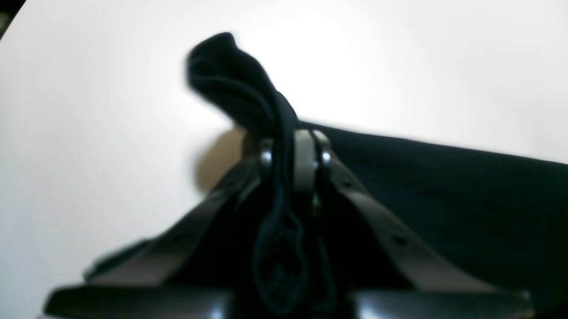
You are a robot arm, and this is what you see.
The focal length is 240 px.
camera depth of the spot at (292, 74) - 241 mm.
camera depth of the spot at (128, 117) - 218 mm.
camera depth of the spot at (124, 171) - 203 mm.
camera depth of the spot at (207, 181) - 204 mm.
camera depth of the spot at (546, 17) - 282 mm.
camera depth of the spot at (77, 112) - 216 mm.
